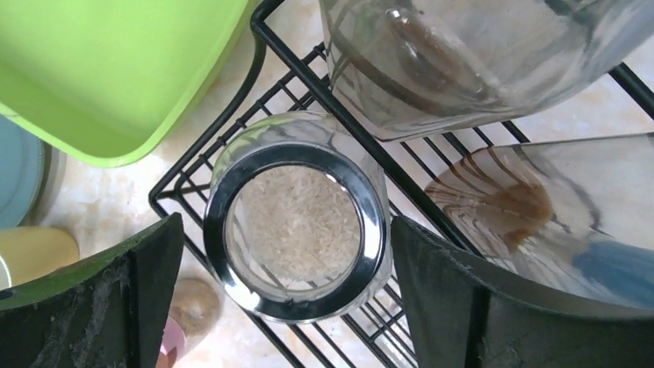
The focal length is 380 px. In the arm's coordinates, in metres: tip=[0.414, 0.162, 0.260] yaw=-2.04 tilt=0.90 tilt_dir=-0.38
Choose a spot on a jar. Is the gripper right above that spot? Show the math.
Jar: pixel (298, 213)
Spot straight below the gripper: (286, 222)
Offset right in the image ≈ 0.005 m
Offset up in the image ≈ 0.004 m
Image right, in the arm's axes = (cos(yaw), sin(yaw)) = (cos(-2.04), sin(-2.04)) = (-0.452, -0.892)
Image up, in the arm's axes = (-sin(yaw), cos(yaw)) = (0.892, -0.452)
Move = offset right × image right + offset up × image up = 0.005 × (-0.452, -0.892) + 0.004 × (0.892, -0.452) = (0.001, -0.006) m
Target = tip + move = (0.414, 0.162) + (0.001, -0.006) = (0.415, 0.156) m
Length of the move = √(0.001² + (-0.006)²) = 0.006 m
Lined up (within 0.02 m)? 0.006 < 0.02, so yes
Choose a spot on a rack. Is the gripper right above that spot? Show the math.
Rack: pixel (370, 329)
Spot straight below the gripper: (286, 222)
Offset right in the image ≈ 0.054 m
Offset up in the image ≈ -0.134 m
Image right, in the arm's axes = (cos(yaw), sin(yaw)) = (cos(-2.04), sin(-2.04)) = (-0.452, -0.892)
Image up, in the arm's axes = (-sin(yaw), cos(yaw)) = (0.892, -0.452)
Move = offset right × image right + offset up × image up = 0.054 × (-0.452, -0.892) + (-0.134) × (0.892, -0.452) = (-0.144, 0.012) m
Target = tip + move = (0.414, 0.162) + (-0.144, 0.012) = (0.270, 0.174) m
Length of the move = √((-0.144)² + 0.012²) = 0.144 m
Lined up (within 0.02 m)? 0.144 ≥ 0.02, so no
